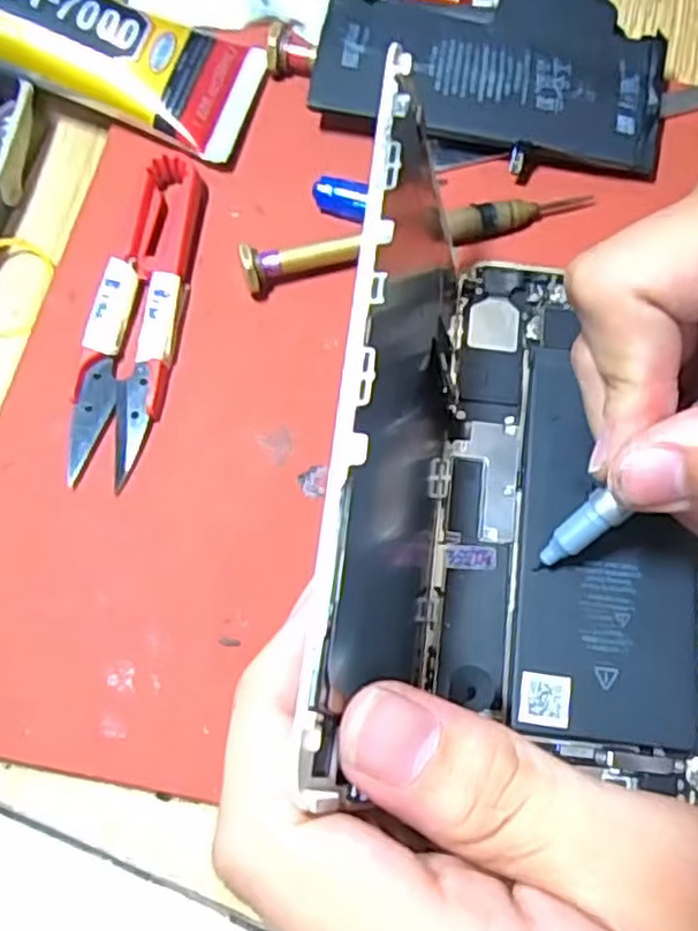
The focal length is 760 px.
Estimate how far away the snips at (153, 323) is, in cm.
21.7
